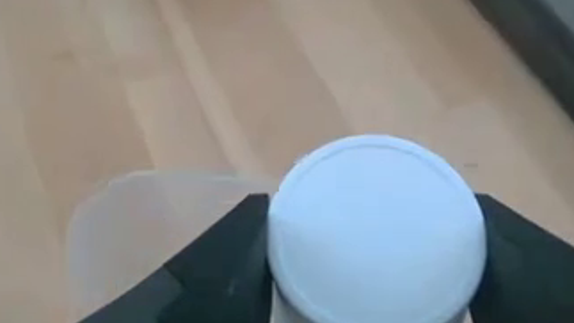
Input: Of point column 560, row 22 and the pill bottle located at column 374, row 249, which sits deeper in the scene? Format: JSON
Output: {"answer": "point column 560, row 22"}
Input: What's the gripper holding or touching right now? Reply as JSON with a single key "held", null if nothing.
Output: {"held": "container with a round white lid"}
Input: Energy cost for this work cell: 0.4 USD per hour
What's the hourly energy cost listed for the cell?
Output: The listed energy cost is 0.4 USD per hour.
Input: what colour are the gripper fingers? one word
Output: Black
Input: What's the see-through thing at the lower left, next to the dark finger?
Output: It looks like a translucent, frosted plastic piece with rounded corners, maybe a container or tray.
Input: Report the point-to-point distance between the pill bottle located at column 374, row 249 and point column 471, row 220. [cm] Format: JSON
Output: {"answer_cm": 1.7}
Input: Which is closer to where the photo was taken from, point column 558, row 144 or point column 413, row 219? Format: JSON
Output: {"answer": "point column 413, row 219"}
